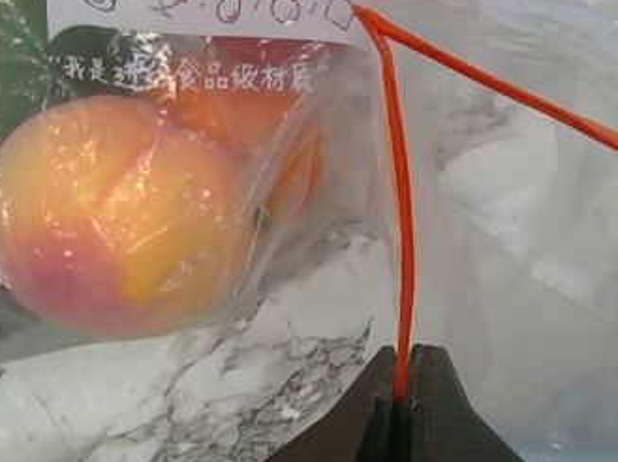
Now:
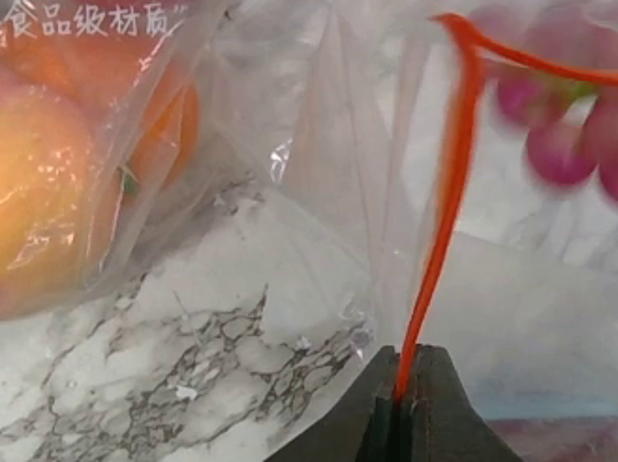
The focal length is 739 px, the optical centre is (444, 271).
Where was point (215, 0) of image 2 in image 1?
[352, 60]
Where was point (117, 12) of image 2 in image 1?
[268, 70]
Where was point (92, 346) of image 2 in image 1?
[210, 363]
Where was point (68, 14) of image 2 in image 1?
[227, 71]
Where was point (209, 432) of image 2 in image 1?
hidden
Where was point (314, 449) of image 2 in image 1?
on the gripper
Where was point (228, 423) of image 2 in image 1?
hidden
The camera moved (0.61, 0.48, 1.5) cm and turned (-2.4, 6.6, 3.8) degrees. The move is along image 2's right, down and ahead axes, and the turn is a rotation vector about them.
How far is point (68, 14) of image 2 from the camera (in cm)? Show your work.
Match in image 1: (227, 71)
Lens distortion: small
With the camera's turn undone = (227, 71) rotated by (2.4, -6.6, -3.8) degrees = (113, 47)
Shift in x = 113 - 68 = 45 px
Pixels from centre = 113 - 444 = -331 px
Depth = (focal length * move right - pixels from centre * move ahead) / shift = (739 * 0.61 - (-331) * 1.5) / 45 = (450.79 - (-496.5)) / 45 = 947.29 / 45 = 21.1 cm
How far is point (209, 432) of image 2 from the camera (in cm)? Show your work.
Match in image 1: hidden, so can't triangulate
Depth ~ 32.6 cm
